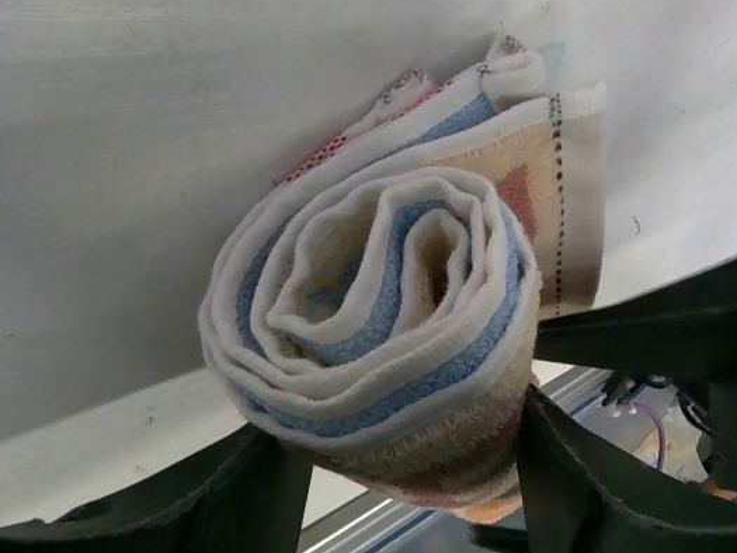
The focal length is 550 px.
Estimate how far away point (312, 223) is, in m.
0.104
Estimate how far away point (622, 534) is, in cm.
6.3
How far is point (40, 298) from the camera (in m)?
0.104
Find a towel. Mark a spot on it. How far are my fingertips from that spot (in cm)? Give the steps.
Where the fingertips would meet: at (416, 388), depth ≈ 14.8 cm
Towel: at (379, 292), depth ≈ 9.9 cm
Forward = object depth - fingertip depth = 9.9 - 14.8 = -4.9 cm
Right of the fingertips ≈ -0.4 cm
Down from the fingertips ≈ -2.5 cm
Total distance = sqrt(forward^2 + right^2 + down^2) = sqrt((-4.9)^2 + (-0.4)^2 + (-2.5)^2) = 5.5 cm
